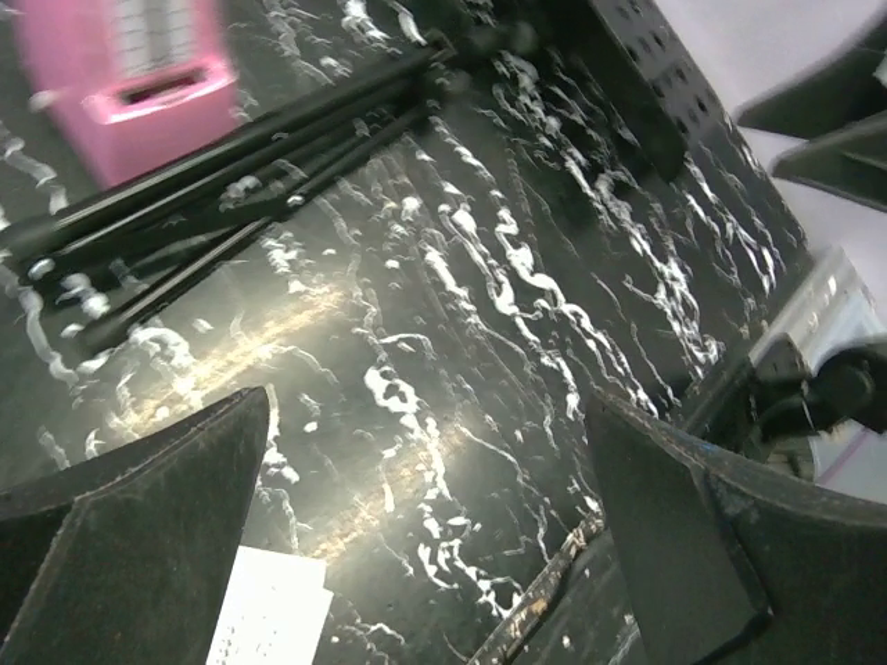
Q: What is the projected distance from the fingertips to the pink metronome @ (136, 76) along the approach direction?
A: 8.2 inches
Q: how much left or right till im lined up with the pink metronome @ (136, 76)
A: 6.2 inches left
